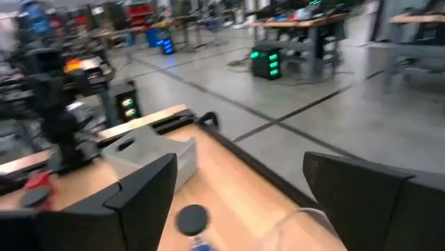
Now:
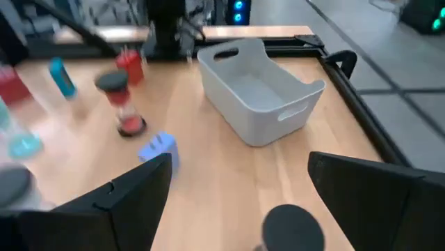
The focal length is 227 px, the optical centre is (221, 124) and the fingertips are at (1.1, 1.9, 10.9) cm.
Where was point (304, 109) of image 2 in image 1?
[191, 158]
